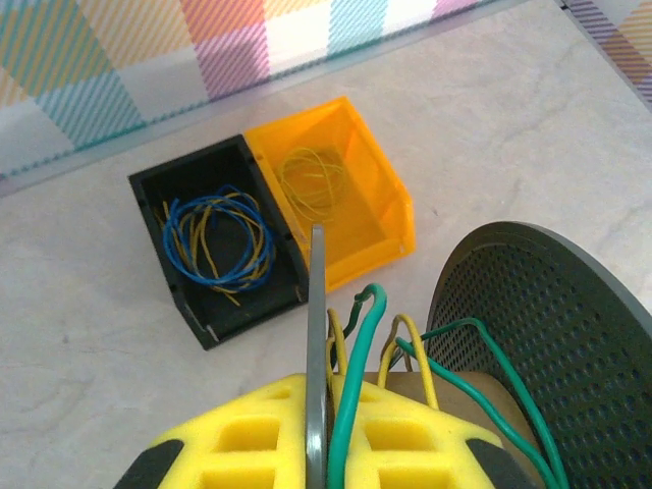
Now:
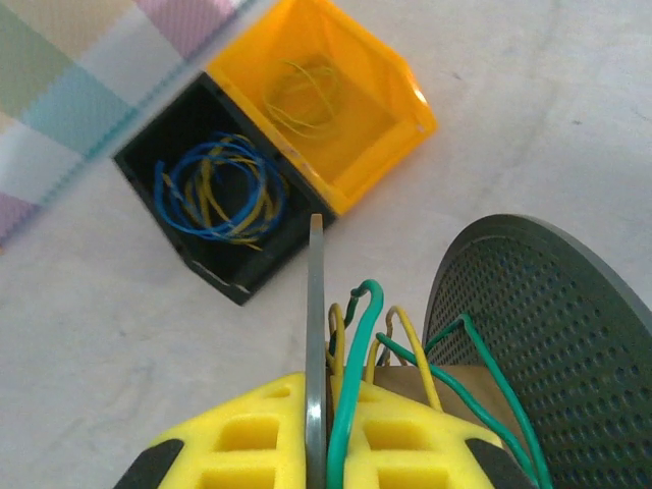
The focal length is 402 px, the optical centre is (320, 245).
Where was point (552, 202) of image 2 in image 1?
hidden
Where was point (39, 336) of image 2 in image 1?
out of view
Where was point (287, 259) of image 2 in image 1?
[261, 321]
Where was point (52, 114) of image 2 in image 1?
[68, 104]
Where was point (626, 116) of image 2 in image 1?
hidden
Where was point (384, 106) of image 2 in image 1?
[374, 215]
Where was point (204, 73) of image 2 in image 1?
[240, 136]
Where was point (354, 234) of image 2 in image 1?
hidden
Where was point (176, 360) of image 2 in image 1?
[117, 382]
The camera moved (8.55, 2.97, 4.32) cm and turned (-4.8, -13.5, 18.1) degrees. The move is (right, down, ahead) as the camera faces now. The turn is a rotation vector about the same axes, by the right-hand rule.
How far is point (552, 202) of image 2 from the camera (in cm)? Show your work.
In image 1: hidden, so can't triangulate
Depth ≈ 34.3 cm
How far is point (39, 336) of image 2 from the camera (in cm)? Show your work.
In image 1: out of view, so can't triangulate
Depth ≈ 44.6 cm
